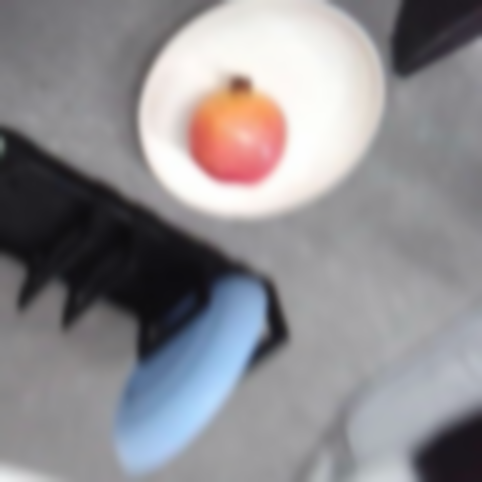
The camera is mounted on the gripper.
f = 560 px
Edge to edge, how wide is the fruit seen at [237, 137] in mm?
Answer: about 80 millimetres
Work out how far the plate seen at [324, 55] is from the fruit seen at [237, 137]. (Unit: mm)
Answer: about 107 millimetres
